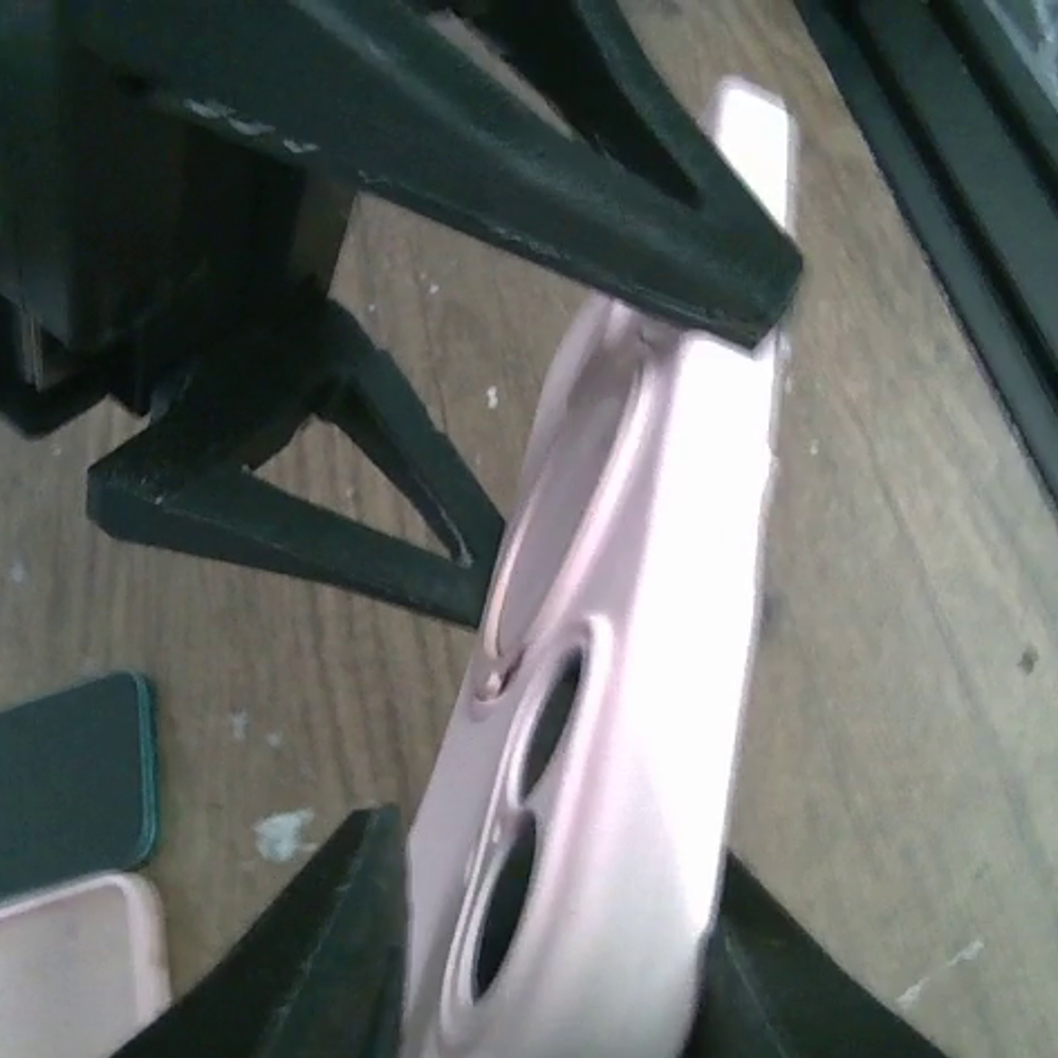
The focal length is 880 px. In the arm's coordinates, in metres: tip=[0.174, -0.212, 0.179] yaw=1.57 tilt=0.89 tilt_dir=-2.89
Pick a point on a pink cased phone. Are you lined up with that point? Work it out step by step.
Pink cased phone: pixel (570, 828)
Going straight down, the gripper lands at: (523, 865)
Gap right in the picture ≈ 0.012 m
Gap up in the picture ≈ 0.000 m
Picture right, in the arm's axes = (cos(yaw), sin(yaw)) = (cos(1.57), sin(1.57)) = (0.001, 1.000)
Picture up, in the arm's axes = (-sin(yaw), cos(yaw)) = (-1.000, 0.001)
Move = gap right × picture right + gap up × picture up = 0.012 × (0.001, 1.000) + 0.000 × (-1.000, 0.001) = (0.000, 0.012) m
New position = tip + move = (0.174, -0.212) + (0.000, 0.012) = (0.174, -0.200) m
Length of the move = √(0.000² + 0.012²) = 0.012 m
Lined up (within 0.02 m)? 0.012 < 0.02, so yes
